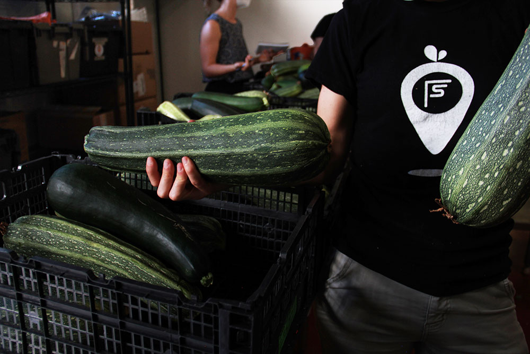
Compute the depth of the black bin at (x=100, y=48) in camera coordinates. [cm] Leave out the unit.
329.1
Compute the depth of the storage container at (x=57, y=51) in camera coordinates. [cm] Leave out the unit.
289.7
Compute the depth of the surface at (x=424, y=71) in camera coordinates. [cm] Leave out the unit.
154.1
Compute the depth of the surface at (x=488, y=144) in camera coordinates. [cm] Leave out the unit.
138.5
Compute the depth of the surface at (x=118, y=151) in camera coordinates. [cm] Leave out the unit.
156.0
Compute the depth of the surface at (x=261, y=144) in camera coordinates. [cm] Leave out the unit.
149.6
